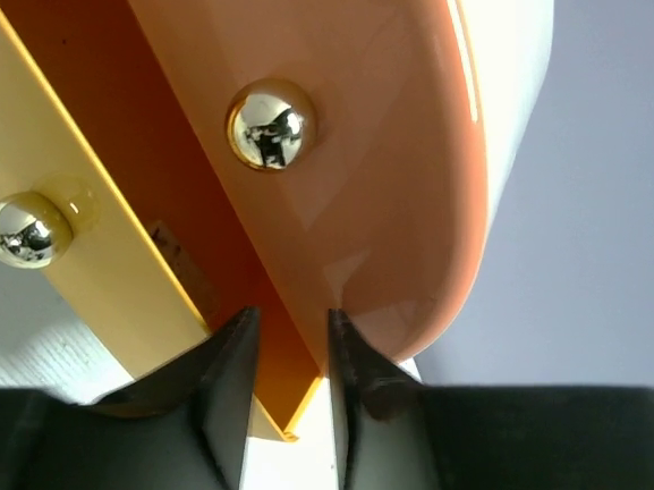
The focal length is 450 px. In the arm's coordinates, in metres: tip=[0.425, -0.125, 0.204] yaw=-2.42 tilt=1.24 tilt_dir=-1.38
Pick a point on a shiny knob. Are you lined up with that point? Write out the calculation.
Shiny knob: at (27, 234)
Where the gripper would land if it went straight down: (35, 308)
Gap right in the image ≈ -0.063 m
Gap up in the image ≈ 0.025 m
Image right, in the arm's axes = (cos(yaw), sin(yaw)) = (cos(-2.42), sin(-2.42)) = (-0.751, -0.661)
Image up, in the arm's axes = (-sin(yaw), cos(yaw)) = (0.661, -0.751)
Move = gap right * image right + gap up * image up = -0.063 * (-0.751, -0.661) + 0.025 * (0.661, -0.751) = (0.064, 0.023) m
Goal = tip + move = (0.425, -0.125) + (0.064, 0.023) = (0.489, -0.102) m
Distance to move = sqrt(0.064^2 + 0.023^2) = 0.068 m
Lined up (within 0.02 m)? 0.068 >= 0.02, so no
